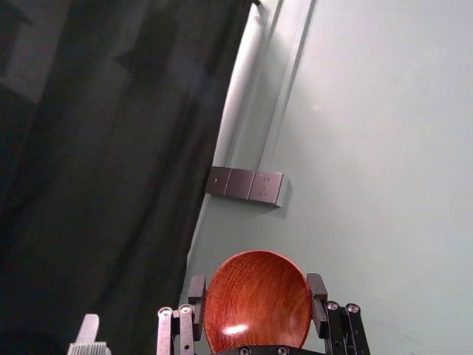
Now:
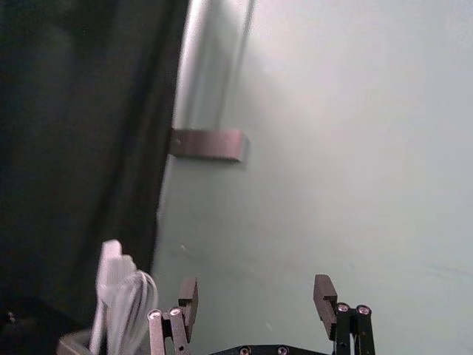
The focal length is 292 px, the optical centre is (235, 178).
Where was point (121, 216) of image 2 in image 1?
[150, 254]
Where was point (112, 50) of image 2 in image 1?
[157, 86]
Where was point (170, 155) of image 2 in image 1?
[207, 194]
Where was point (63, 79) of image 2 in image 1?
[107, 113]
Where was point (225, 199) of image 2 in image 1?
[261, 248]
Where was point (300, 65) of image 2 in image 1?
[354, 104]
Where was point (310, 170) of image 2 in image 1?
[362, 226]
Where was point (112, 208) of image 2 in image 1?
[141, 245]
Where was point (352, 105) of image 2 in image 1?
[418, 152]
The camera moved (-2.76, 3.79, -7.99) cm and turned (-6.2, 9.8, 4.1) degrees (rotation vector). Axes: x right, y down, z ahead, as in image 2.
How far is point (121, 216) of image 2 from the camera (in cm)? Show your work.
Same point in image 1: (150, 254)
Lens distortion: small
Without the rotation = (150, 254) rotated by (6.2, -9.8, -4.1) degrees = (100, 233)
Parallax in x = 100 - 121 = -21 px
Pixels from centre = 100 - 235 = -135 px
Depth = (focal length * move right - pixels from centre * move ahead) / parallax = (292 * (-2.76) - (-135) * (-7.99)) / (-21) = (-805.92 - 1078.65) / (-21) = -1884.57 / (-21) = 89.7 cm
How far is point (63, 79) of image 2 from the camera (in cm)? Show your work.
Same point in image 1: (107, 113)
Lens distortion: small
Without the rotation = (107, 113) rotated by (6.2, -9.8, -4.1) degrees = (30, 83)
Parallax in x = 30 - 63 = -33 px
Pixels from centre = 30 - 235 = -205 px
Depth = (focal length * move right - pixels from centre * move ahead) / parallax = (292 * (-2.76) - (-205) * (-7.99)) / (-33) = (-805.92 - 1637.95) / (-33) = -2443.87 / (-33) = 74.1 cm
